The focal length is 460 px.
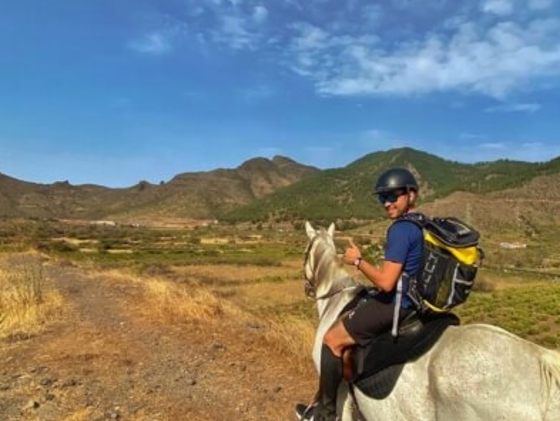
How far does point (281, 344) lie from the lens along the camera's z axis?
814 centimetres

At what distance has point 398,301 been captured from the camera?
3.07 meters

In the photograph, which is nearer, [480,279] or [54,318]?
[54,318]

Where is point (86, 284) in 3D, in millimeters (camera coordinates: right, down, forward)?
(-6493, 2554, 16793)

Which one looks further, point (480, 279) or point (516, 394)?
point (480, 279)

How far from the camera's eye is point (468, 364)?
9.21 ft

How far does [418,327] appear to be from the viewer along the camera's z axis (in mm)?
3134

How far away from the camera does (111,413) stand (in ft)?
18.6

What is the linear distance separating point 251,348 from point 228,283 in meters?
34.2

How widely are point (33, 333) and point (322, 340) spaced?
24.0 feet

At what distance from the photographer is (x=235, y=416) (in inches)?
224

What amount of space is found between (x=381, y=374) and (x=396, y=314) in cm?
53

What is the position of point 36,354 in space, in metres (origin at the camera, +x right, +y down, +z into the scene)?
(-3.77, 2.28, 7.87)

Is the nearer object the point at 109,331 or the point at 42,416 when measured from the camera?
the point at 42,416

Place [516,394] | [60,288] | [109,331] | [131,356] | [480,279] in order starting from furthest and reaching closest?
[480,279] → [60,288] → [109,331] → [131,356] → [516,394]

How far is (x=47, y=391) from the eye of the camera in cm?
624

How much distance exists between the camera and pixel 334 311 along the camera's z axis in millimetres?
4011

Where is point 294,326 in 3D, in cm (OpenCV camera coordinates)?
(35, 238, 944)

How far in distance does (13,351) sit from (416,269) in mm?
7399

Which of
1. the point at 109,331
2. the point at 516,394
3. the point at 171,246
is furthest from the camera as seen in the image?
the point at 171,246

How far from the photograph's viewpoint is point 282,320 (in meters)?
11.0

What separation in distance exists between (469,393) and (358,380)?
0.89m

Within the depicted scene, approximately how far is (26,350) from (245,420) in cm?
447
